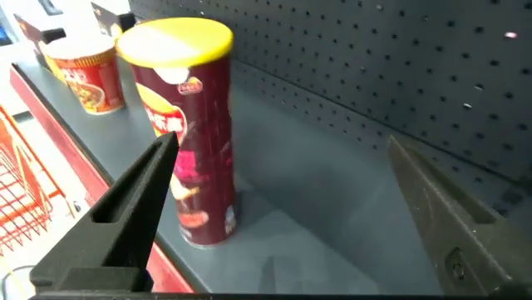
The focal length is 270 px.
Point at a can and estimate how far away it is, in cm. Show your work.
Position in the image: (84, 57)
Edge pixels: (77, 37), (89, 113)
Span in the image = sqrt((89 - 77)^2 + (113 - 37)^2) = 77 px
Physical span ≈ 12.4 cm
Distance from the camera = focal length * physical span / span in the image = 270 * 12.4 / 77 = 43.5 cm
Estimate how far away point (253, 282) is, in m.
0.266
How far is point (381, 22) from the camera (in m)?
0.329
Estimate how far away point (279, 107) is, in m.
0.504
